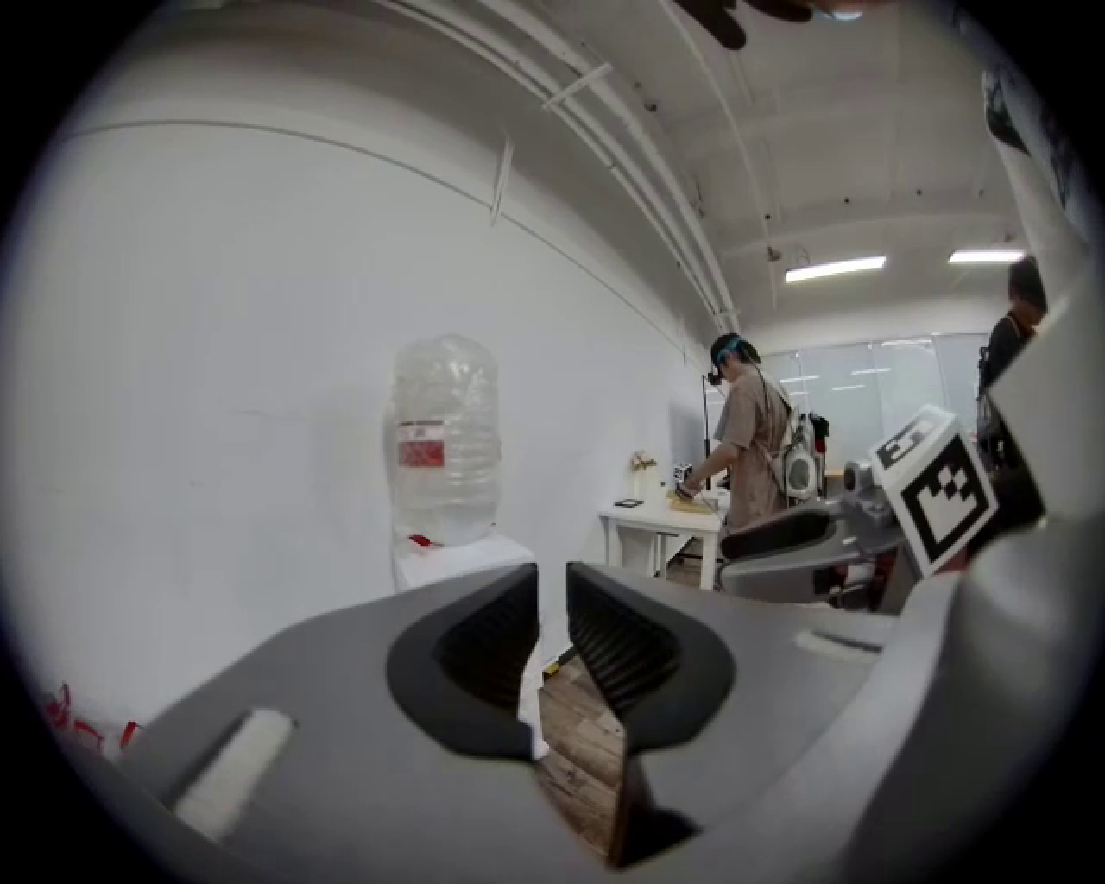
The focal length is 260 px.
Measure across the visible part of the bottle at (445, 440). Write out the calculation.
Physical size ≈ 23.4 cm
Edges: (396, 441), (498, 439)
Apparent size = sqrt((498 - 396)^2 + (441 - 439)^2) = 102 px
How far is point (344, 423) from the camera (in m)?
0.561
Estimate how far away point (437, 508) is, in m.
0.519
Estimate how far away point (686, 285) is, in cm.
316.2
